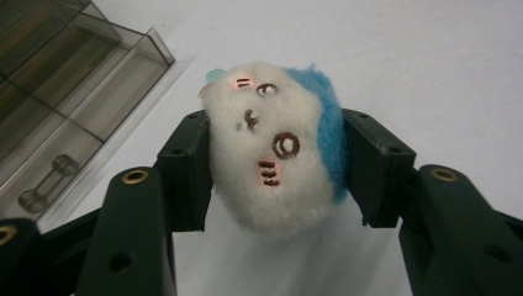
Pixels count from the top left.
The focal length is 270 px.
**Question:** How much distance separates the camera from the plush toy @ (x=278, y=151)?
(1) 3.9 cm
(2) 5.9 cm
(3) 13.5 cm
(4) 8.9 cm
**Answer:** 4

**Question:** the plush toy @ (x=278, y=151) how wide
(1) 2.5 cm
(2) 4.8 cm
**Answer:** 2

